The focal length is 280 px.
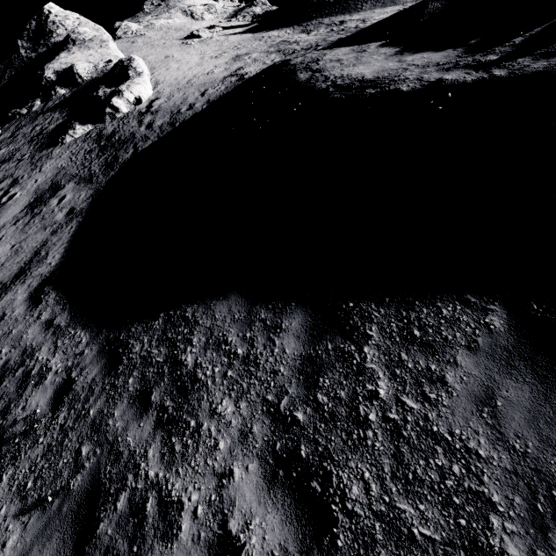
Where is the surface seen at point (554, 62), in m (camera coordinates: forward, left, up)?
(4.99, -4.93, 3.82)

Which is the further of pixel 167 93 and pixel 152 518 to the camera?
pixel 167 93

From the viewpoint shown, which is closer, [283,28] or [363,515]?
[363,515]

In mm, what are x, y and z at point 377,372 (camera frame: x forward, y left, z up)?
(3520, -1251, -1200)

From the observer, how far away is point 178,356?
4606mm

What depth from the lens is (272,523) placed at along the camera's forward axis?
294cm

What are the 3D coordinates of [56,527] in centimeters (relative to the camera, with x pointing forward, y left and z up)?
(352, 277, -313)

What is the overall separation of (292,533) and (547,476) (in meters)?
2.44

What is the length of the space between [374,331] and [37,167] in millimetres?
21241

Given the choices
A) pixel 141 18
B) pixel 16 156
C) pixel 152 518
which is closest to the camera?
pixel 152 518

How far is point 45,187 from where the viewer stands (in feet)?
46.8

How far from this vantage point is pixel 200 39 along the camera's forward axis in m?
33.7

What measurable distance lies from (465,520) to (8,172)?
24906mm

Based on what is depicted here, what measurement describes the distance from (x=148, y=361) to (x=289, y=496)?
3.06m

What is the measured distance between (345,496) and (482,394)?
5.98 feet

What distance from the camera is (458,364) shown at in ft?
10.8

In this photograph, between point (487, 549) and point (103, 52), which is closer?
point (487, 549)

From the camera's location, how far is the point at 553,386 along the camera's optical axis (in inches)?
113

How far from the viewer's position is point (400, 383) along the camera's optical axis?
3.36m

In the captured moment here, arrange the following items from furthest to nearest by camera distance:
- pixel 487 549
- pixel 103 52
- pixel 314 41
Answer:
pixel 103 52 > pixel 314 41 > pixel 487 549

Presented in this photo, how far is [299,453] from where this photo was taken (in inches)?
128

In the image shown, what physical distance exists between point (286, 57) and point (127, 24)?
36.2m

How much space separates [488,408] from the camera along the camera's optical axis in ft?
9.67
